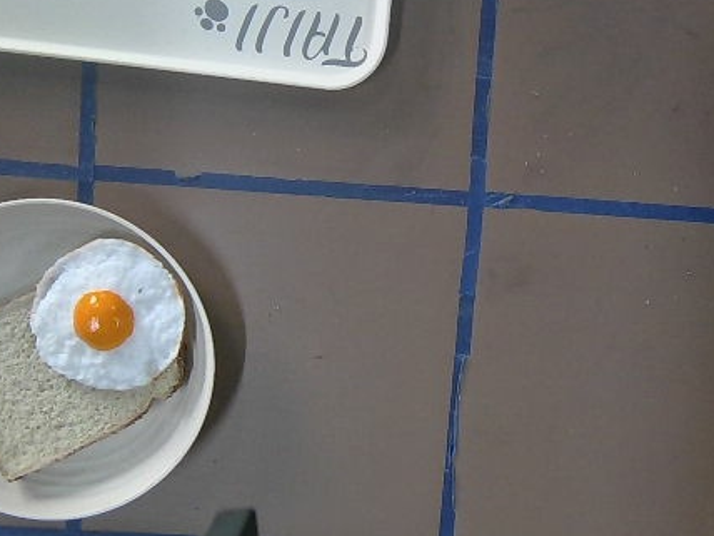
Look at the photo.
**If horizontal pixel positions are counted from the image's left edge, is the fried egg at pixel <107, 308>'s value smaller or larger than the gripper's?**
smaller

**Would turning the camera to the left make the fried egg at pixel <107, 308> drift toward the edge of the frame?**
no

